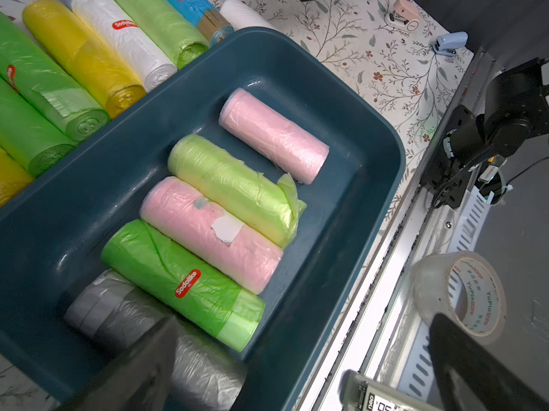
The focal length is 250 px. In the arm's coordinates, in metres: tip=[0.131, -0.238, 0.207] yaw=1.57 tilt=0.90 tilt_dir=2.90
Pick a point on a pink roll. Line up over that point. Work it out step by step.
Pink roll: pixel (288, 145)
Spot straight below the gripper: (252, 310)
Offset right in the image ≈ 0.030 m
Offset up in the image ≈ 0.162 m
Image right, in the arm's axes = (cos(yaw), sin(yaw)) = (cos(1.57), sin(1.57)) = (0.001, 1.000)
Image up, in the arm's axes = (-sin(yaw), cos(yaw)) = (-1.000, 0.001)
Move = offset right * image right + offset up * image up = 0.030 * (0.001, 1.000) + 0.162 * (-1.000, 0.001) = (-0.162, 0.030) m
Goal = tip + move = (0.131, -0.238) + (-0.162, 0.030) = (-0.031, -0.208) m
Distance to move = sqrt((-0.162)^2 + 0.030^2) = 0.165 m
Lined up to begin with (within 0.02 m)? 0.165 >= 0.02, so no
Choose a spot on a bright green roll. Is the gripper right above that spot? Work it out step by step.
Bright green roll: pixel (171, 32)
Spot straight below the gripper: (252, 310)
Offset right in the image ≈ -0.113 m
Offset up in the image ≈ 0.276 m
Image right, in the arm's axes = (cos(yaw), sin(yaw)) = (cos(1.57), sin(1.57)) = (0.001, 1.000)
Image up, in the arm's axes = (-sin(yaw), cos(yaw)) = (-1.000, 0.001)
Move = offset right * image right + offset up * image up = -0.113 * (0.001, 1.000) + 0.276 * (-1.000, 0.001) = (-0.276, -0.113) m
Goal = tip + move = (0.131, -0.238) + (-0.276, -0.113) = (-0.145, -0.351) m
Distance to move = sqrt((-0.276)^2 + (-0.113)^2) = 0.298 m
Lined up (within 0.02 m)? 0.298 >= 0.02, so no
